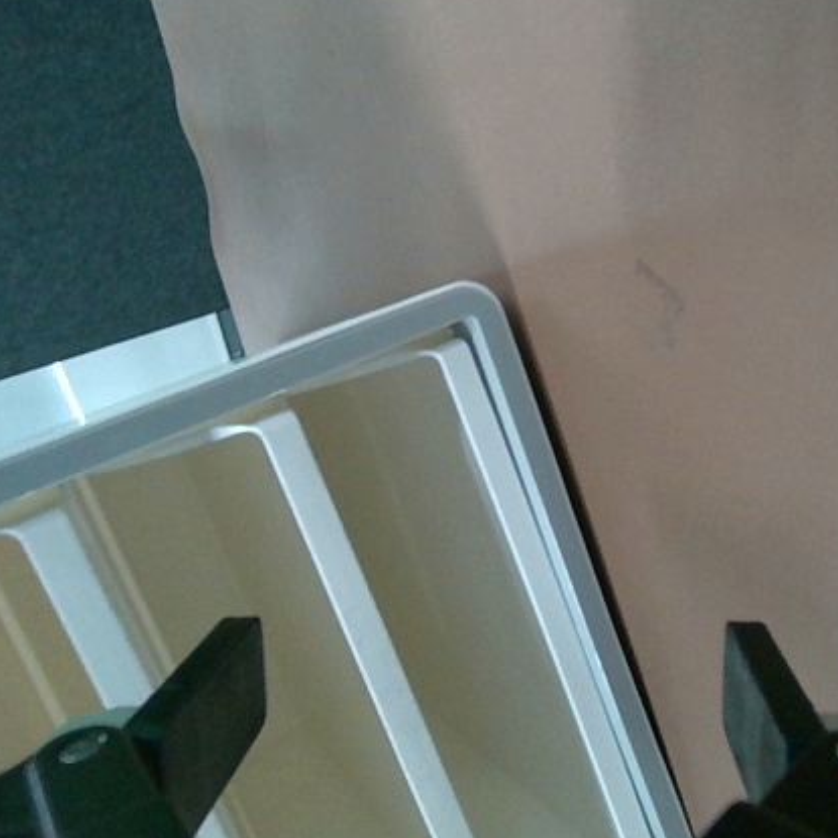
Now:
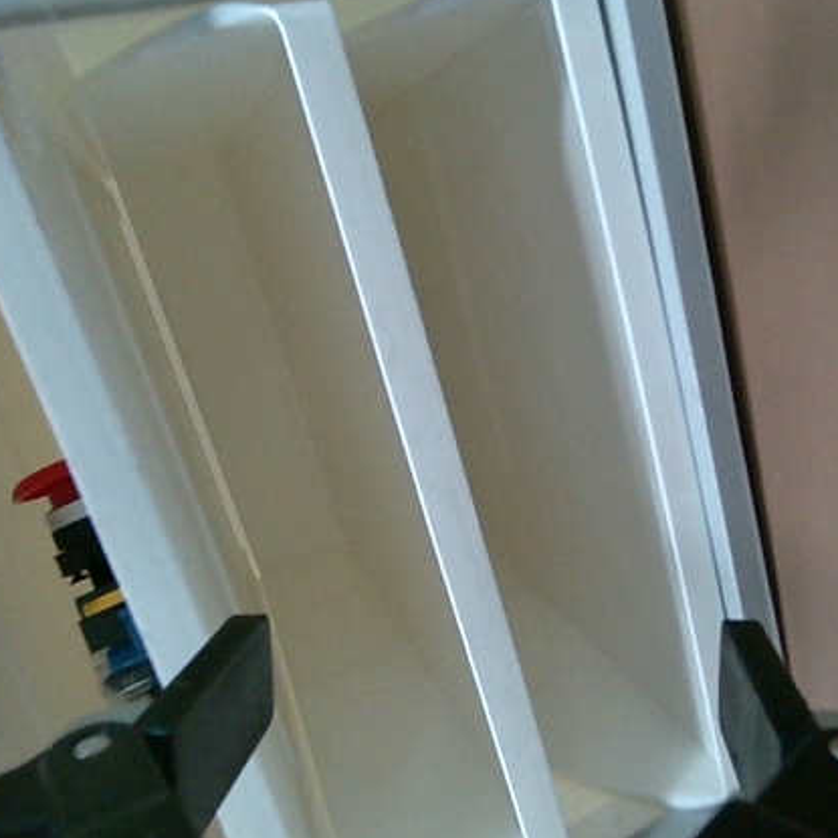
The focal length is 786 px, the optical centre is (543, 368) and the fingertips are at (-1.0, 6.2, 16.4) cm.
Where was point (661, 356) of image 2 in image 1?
[537, 551]
